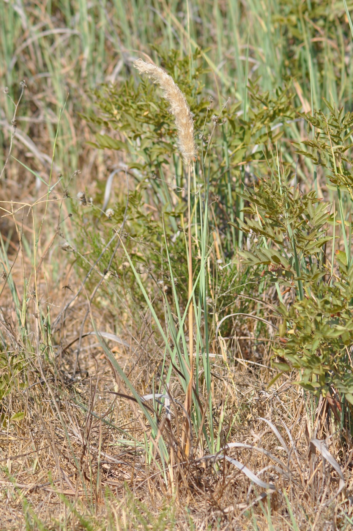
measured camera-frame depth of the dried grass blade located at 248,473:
109 centimeters.
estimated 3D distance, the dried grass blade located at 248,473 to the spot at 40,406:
42 centimeters.
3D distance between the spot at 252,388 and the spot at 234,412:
6 centimeters.
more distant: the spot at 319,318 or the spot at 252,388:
The spot at 252,388.
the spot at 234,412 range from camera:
131 centimeters.
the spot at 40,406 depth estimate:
131 centimeters.
